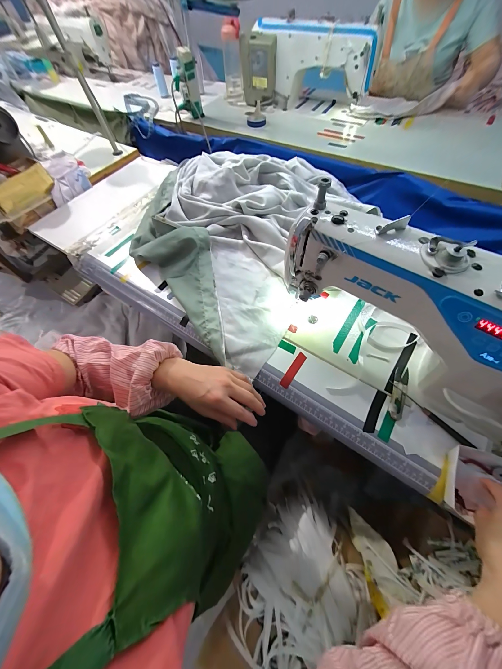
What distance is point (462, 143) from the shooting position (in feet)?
2.924

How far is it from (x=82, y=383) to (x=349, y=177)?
989 mm

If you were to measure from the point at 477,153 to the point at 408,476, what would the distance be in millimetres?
1223

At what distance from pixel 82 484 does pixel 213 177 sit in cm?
70.0

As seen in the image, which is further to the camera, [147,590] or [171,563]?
[171,563]

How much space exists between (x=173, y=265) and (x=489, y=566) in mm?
692

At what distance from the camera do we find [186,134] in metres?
1.027

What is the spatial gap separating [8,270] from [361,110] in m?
2.267

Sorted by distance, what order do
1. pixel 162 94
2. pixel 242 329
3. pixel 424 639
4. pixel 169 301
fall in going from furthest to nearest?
pixel 162 94 → pixel 169 301 → pixel 242 329 → pixel 424 639

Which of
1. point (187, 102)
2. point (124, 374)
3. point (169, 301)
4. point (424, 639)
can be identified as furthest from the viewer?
point (187, 102)

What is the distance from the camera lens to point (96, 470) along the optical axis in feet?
0.730

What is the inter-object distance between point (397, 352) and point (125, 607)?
502mm

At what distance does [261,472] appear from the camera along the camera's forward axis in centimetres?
53.2

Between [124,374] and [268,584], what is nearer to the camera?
[124,374]

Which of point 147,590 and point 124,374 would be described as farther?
point 124,374

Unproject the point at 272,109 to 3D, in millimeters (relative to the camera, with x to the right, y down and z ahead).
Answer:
(93, -986, 1035)

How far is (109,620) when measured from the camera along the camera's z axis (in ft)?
0.533

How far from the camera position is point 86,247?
0.646 m

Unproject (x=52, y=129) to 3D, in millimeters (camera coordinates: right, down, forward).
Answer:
(-844, -876, 1008)

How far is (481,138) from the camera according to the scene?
2.863 feet

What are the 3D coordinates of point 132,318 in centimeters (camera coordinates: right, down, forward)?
(-43.3, -5.7, 86.0)

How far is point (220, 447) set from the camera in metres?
0.583

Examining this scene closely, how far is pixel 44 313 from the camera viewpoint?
146.8 cm
